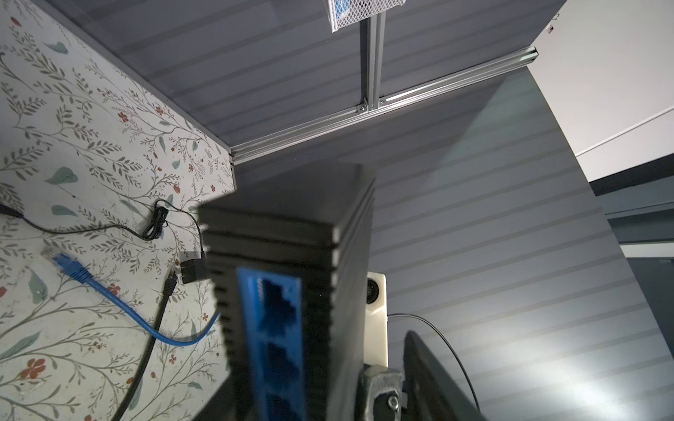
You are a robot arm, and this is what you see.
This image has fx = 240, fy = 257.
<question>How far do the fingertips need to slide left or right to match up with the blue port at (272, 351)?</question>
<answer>Left: 1.3 centimeters.</answer>
